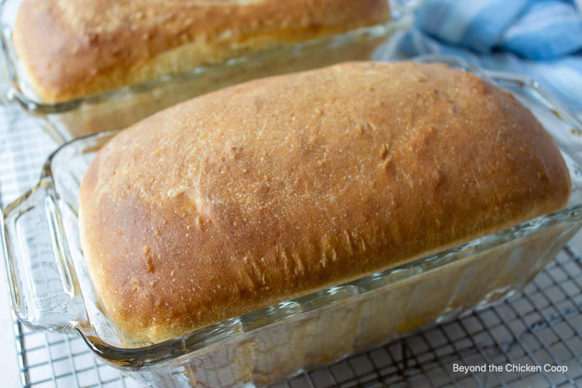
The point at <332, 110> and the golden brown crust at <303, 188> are 43 mm apart.
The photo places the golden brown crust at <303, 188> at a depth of 341 mm.
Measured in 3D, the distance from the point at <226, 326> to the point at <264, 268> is 28 mm.
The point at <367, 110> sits 365 mm from the camera.
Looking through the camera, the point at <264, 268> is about 332 mm away.
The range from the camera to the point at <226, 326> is 319 mm.
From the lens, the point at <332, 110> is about 365 mm away.
